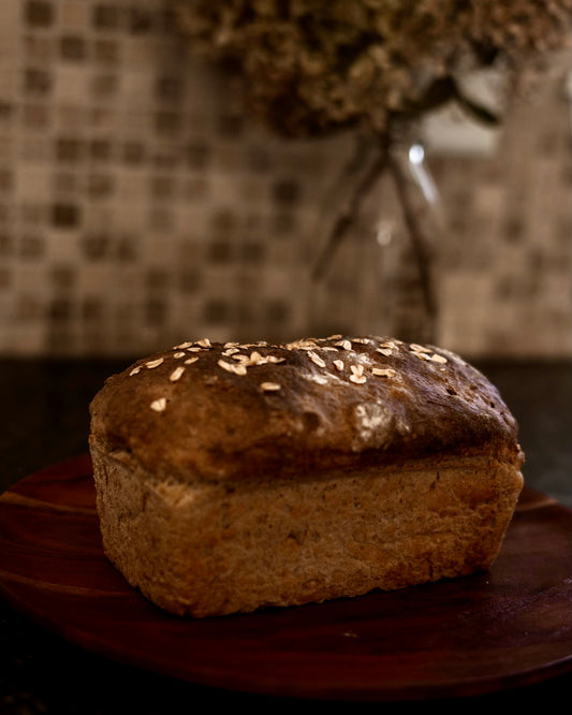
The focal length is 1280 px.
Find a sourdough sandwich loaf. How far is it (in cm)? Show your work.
Position in the image: (299, 471)
Endpoints: (97, 481), (522, 458)
Size in the image = sqrt((522 - 97)^2 + (481 - 458)^2) = 426 px
Physical size ≈ 21.5 cm
Depth = focal length * physical size / size in the image = 1280 * 21.5 / 426 = 64.6 cm
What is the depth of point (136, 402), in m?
0.639
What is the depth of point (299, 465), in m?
0.627
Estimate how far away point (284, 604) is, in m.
0.645
